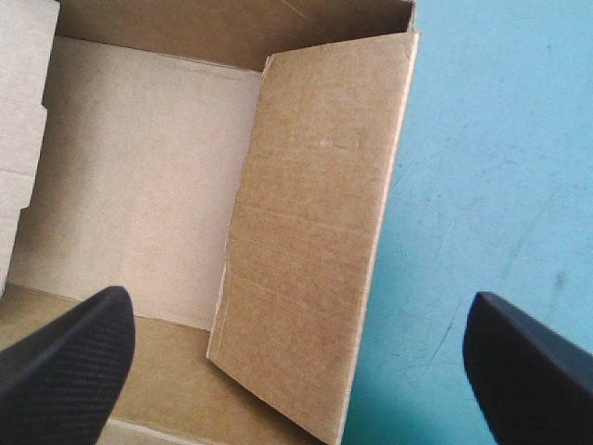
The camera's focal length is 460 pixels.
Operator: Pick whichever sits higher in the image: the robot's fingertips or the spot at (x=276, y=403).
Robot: the robot's fingertips
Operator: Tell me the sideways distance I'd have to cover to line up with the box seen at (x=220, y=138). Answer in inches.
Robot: left: 2.1 in
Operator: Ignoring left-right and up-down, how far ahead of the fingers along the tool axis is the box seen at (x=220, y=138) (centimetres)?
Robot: around 20.1 cm
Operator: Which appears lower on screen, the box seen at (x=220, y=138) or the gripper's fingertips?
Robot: the gripper's fingertips
